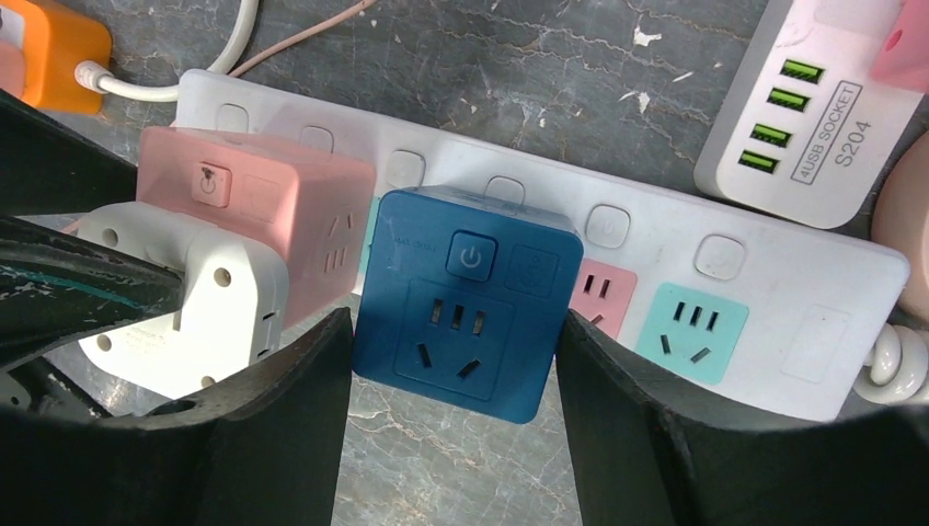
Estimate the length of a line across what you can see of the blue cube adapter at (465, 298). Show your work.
True size ~ 5.7 cm
Opposite edges: (367, 269), (560, 326)
Size in pixels = sqrt((560 - 367)**2 + (326 - 269)**2) = 201 px
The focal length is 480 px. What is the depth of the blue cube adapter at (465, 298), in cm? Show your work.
Distance = focal length * true size / size in pixels = 480 * 5.7 / 201 = 13.6 cm
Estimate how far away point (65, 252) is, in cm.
10.7
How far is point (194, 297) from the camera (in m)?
0.139
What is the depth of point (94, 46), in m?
0.240
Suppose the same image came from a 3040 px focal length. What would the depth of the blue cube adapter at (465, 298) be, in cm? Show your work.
Distance = focal length * true size / size in pixels = 3040 * 5.7 / 201 = 86.2 cm
